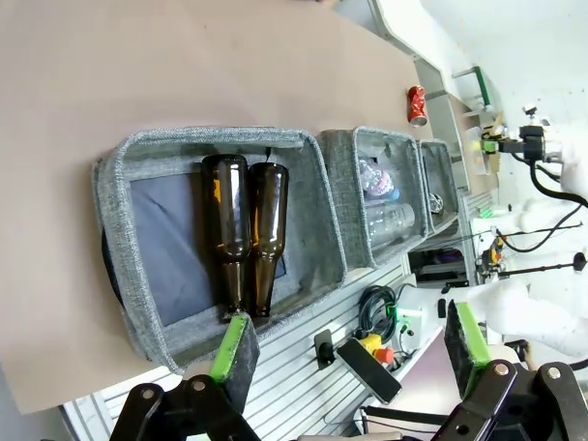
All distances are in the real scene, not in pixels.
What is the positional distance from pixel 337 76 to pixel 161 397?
71.8 centimetres

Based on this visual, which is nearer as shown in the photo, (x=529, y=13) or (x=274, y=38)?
(x=274, y=38)

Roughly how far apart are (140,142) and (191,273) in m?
0.169

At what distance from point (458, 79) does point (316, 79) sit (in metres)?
1.931

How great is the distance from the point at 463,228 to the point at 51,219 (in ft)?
6.908

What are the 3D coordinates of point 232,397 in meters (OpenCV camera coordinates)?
(-0.020, 0.059, 0.106)

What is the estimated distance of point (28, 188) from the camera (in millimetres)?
269

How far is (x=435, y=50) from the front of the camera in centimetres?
144.1

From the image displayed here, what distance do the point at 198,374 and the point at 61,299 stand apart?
265 mm

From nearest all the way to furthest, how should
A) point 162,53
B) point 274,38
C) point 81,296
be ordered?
point 81,296 → point 162,53 → point 274,38

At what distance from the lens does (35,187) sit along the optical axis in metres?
0.275

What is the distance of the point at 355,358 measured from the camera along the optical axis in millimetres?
700

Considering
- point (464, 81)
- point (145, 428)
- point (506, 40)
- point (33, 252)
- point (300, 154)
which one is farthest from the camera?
point (506, 40)

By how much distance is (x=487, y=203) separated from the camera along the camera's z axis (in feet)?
8.145

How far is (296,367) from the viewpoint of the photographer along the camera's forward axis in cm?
69.9

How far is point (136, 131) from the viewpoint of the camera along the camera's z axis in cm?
36.6

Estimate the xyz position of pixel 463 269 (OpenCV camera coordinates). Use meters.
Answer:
(1.188, 0.339, 2.248)

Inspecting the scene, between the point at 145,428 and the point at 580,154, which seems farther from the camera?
the point at 580,154

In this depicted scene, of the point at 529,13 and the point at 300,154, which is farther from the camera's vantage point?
the point at 529,13

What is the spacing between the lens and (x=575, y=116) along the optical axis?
8.594ft

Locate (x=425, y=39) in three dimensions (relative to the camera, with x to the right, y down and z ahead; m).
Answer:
(0.580, -0.803, 1.338)

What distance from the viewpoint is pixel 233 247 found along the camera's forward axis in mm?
395

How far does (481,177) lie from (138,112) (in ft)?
7.021
